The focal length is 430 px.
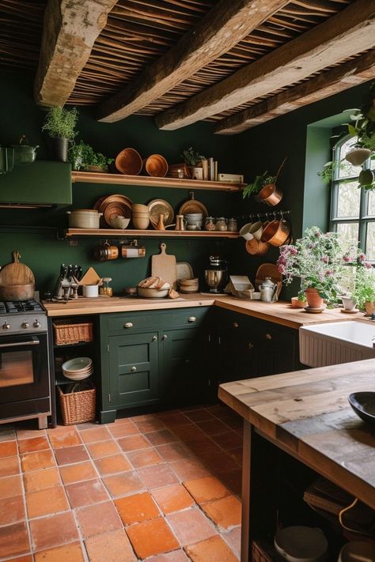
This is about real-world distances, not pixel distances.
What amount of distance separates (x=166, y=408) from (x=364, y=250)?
2171mm

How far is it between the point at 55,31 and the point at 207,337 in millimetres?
2636

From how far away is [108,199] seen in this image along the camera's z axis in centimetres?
416

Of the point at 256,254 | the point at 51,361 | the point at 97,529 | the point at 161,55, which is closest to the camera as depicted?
the point at 97,529

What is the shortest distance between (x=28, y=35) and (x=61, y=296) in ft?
6.48

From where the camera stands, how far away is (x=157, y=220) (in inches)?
173

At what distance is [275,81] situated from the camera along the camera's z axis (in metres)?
2.97

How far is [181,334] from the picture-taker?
3.85 meters

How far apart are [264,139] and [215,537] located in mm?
3437

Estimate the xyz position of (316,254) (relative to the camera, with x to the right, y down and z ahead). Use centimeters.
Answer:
(104, -21, 348)

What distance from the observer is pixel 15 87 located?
147 inches

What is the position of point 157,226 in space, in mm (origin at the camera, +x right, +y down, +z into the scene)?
(-287, -528, 4195)

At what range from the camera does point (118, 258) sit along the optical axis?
4281 mm

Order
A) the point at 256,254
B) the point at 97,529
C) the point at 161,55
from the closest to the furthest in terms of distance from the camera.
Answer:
the point at 97,529, the point at 161,55, the point at 256,254

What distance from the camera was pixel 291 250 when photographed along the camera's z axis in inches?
135

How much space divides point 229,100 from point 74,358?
253cm

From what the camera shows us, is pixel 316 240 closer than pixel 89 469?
No

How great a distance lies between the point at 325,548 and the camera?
141cm

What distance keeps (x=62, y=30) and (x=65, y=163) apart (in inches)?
53.4

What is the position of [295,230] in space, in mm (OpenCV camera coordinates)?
(955, -448, 3836)

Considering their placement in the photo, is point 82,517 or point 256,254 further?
point 256,254

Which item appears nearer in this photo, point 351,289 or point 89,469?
point 89,469

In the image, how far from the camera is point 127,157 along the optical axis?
4.17 meters
